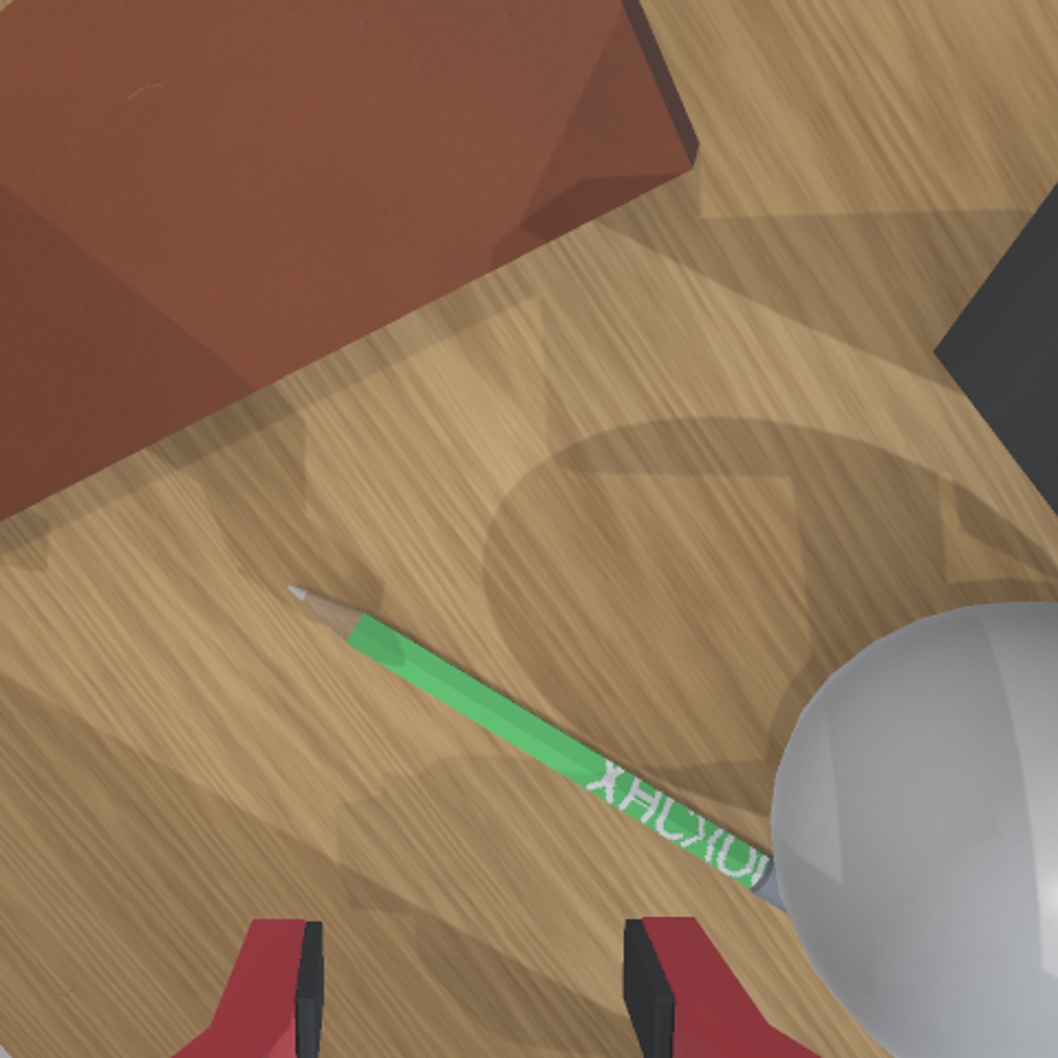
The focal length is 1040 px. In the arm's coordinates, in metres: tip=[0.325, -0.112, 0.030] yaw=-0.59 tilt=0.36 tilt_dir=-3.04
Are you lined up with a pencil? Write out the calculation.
Pencil: at (549, 746)
Going straight down, the gripper lands at: (543, 701)
Error right in the picture ≈ 0.002 m
Error up in the picture ≈ -0.005 m
Picture right, in the arm's axes = (cos(yaw), sin(yaw)) = (cos(-0.59), sin(-0.59)) = (0.831, -0.556)
Picture up, in the arm's axes = (-sin(yaw), cos(yaw)) = (0.556, 0.831)
Move = error right × picture right + error up × picture up = 0.002 × (0.831, -0.556) + (-0.005) × (0.556, 0.831) = (-0.001, -0.005) m
New position = tip + move = (0.325, -0.112) + (-0.001, -0.005) = (0.324, -0.117) m
Distance to move = √((-0.001)² + (-0.005)²) = 0.005 m
Lined up (within 0.02 m)? 0.005 < 0.02, so yes
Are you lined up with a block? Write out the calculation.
Block: at (131, 241)
Going straight down, the gripper lands at: (543, 701)
Error right in the picture ≈ -0.050 m
Error up in the picture ≈ 0.088 m
Picture right, in the arm's axes = (cos(yaw), sin(yaw)) = (cos(-0.59), sin(-0.59)) = (0.831, -0.556)
Picture up, in the arm's axes = (-sin(yaw), cos(yaw)) = (0.556, 0.831)
Move = error right × picture right + error up × picture up = -0.050 × (0.831, -0.556) + 0.088 × (0.556, 0.831) = (0.007, 0.101) m
New position = tip + move = (0.325, -0.112) + (0.007, 0.101) = (0.332, -0.011) m
Distance to move = √(0.007² + 0.101²) = 0.101 m
Lined up (within 0.02 m)? 0.101 ≥ 0.02, so no
